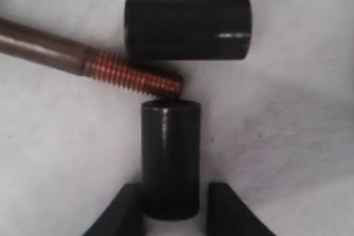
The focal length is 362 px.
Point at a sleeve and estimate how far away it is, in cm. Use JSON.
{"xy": [170, 156], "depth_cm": 9.8}
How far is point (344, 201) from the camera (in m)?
0.11
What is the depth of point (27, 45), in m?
0.10
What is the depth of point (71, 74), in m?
0.10
